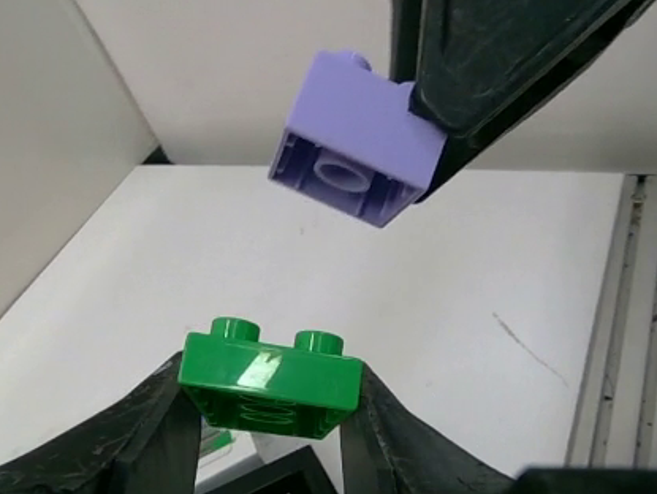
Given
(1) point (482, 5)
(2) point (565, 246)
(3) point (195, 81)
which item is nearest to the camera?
(1) point (482, 5)

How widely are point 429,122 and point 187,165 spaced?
85.2cm

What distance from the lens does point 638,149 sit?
0.70 meters

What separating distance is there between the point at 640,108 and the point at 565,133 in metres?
0.08

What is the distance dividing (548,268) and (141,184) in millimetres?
609

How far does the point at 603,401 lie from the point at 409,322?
18.1 cm

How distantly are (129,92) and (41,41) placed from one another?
16.3 cm

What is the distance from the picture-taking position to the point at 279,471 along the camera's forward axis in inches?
14.28

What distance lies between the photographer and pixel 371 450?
89mm

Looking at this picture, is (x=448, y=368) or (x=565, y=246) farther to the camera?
(x=565, y=246)

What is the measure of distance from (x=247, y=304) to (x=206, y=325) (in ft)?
0.17

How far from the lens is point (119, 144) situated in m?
0.95

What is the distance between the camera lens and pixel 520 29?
0.13 m

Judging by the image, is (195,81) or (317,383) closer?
(317,383)

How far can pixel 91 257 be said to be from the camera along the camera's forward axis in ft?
2.74

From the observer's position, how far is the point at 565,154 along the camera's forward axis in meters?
0.74

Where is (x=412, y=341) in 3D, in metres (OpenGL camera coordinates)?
(0.078, -0.088, -0.578)

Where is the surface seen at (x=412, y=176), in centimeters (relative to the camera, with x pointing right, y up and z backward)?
(1.6, 1.4, -12.5)

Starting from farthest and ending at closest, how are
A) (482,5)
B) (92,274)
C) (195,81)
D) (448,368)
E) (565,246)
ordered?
(195,81), (92,274), (565,246), (448,368), (482,5)

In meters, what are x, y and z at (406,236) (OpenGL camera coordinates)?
(0.084, 0.010, -0.687)

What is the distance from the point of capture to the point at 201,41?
83.6cm

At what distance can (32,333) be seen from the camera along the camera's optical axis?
745 mm

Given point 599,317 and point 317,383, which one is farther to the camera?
point 599,317
